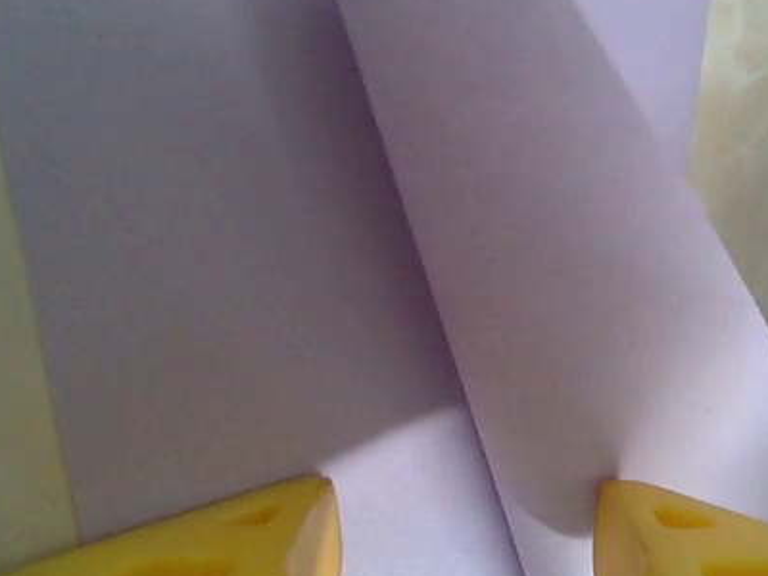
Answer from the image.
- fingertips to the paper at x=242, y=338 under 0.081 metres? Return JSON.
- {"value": true}
